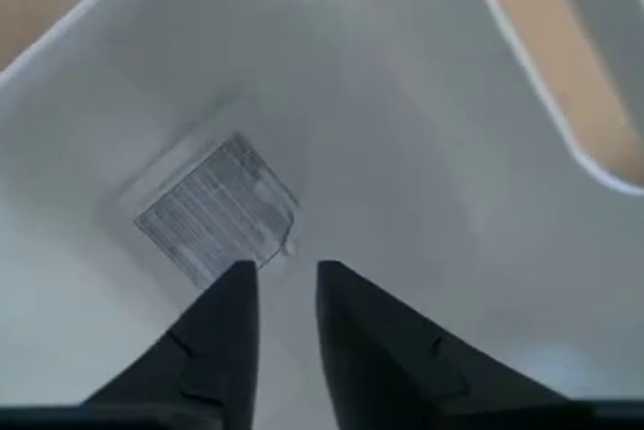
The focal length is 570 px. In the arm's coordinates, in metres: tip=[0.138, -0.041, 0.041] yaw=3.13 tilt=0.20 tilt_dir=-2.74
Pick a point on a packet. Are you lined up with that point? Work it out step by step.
Packet: at (216, 206)
Where the gripper would land: (243, 201)
Error right in the picture ~ -0.007 m
Error up in the picture ~ -0.001 m
Picture right, in the arm's axes = (cos(yaw), sin(yaw)) = (cos(3.13), sin(3.13)) = (-1.000, 0.012)
Picture up, in the arm's axes = (-sin(yaw), cos(yaw)) = (-0.012, -1.000)
Move = error right * picture right + error up * picture up = -0.007 * (-1.000, 0.012) + (-0.001) * (-0.012, -1.000) = (0.007, 0.001) m
New position = tip + move = (0.138, -0.041) + (0.007, 0.001) = (0.145, -0.040) m
Distance to move = sqrt(0.007**2 + 0.001**2) = 0.007 m
Lined up (within 0.02 m)? 0.007 < 0.02, so yes
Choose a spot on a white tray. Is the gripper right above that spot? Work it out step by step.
White tray: at (404, 220)
Where the gripper would land: (243, 201)
Error right in the picture ~ 0.052 m
Error up in the picture ~ -0.009 m
Picture right, in the arm's axes = (cos(yaw), sin(yaw)) = (cos(3.13), sin(3.13)) = (-1.000, 0.012)
Picture up, in the arm's axes = (-sin(yaw), cos(yaw)) = (-0.012, -1.000)
Move = error right * picture right + error up * picture up = 0.052 * (-1.000, 0.012) + (-0.009) * (-0.012, -1.000) = (-0.052, 0.010) m
New position = tip + move = (0.138, -0.041) + (-0.052, 0.010) = (0.086, -0.031) m
Distance to move = sqrt((-0.052)**2 + 0.010**2) = 0.053 m
Lined up (within 0.02 m)? 0.053 >= 0.02, so no
